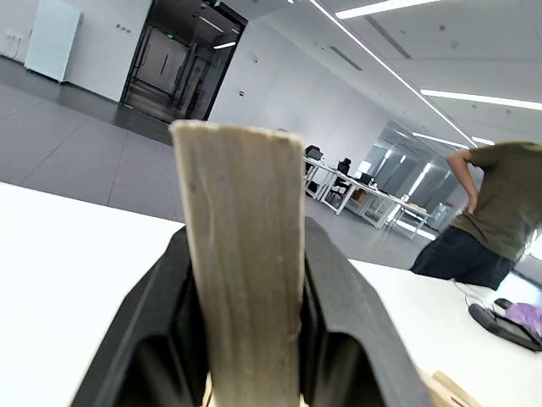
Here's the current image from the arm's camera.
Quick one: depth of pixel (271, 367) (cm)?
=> Around 6.3 cm.
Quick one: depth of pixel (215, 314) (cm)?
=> Around 6.0 cm.
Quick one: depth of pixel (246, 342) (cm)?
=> Around 6.2 cm.
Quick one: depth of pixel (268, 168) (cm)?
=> Around 5.6 cm.
